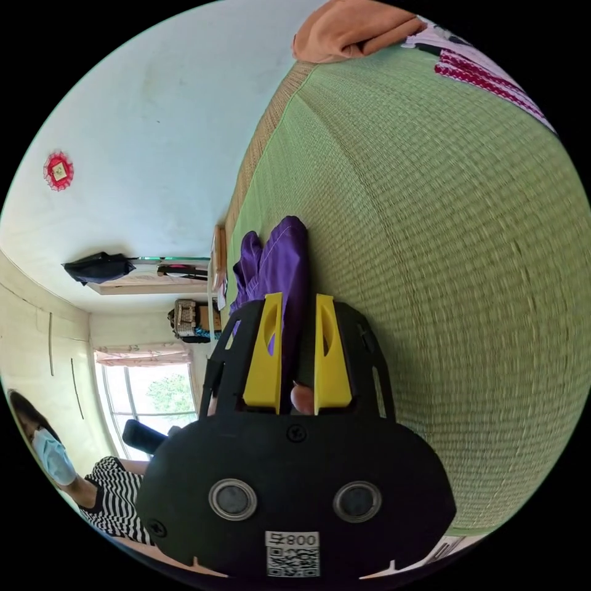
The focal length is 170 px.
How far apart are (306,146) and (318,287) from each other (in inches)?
10.45

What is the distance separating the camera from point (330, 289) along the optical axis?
212 millimetres

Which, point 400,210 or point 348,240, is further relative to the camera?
point 348,240

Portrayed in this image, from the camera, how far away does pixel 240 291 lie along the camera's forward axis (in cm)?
63.0

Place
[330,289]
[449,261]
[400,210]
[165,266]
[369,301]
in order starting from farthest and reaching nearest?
[165,266] → [330,289] → [369,301] → [400,210] → [449,261]

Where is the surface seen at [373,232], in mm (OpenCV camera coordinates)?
(73, -68, 153)

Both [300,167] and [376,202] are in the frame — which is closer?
[376,202]

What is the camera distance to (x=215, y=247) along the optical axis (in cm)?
110.5

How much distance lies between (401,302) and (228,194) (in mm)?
1184

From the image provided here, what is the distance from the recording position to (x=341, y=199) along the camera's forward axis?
0.604 ft

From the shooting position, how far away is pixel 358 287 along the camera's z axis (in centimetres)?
17.5

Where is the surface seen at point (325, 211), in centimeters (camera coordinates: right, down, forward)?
(3.6, -12.2, 21.5)

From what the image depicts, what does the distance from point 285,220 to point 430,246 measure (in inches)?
7.78

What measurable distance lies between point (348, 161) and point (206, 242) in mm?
1543

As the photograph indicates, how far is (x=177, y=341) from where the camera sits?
3.20m

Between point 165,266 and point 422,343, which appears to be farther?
point 165,266

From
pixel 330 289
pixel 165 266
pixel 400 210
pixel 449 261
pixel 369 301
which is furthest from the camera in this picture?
pixel 165 266

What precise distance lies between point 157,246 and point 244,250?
55.20 inches

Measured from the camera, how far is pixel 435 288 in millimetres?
107

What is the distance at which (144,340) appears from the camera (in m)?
2.81

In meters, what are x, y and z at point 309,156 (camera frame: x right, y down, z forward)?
(0.019, -0.248, 0.233)

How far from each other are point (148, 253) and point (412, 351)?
2001 mm

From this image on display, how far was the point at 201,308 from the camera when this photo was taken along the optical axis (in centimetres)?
292.4
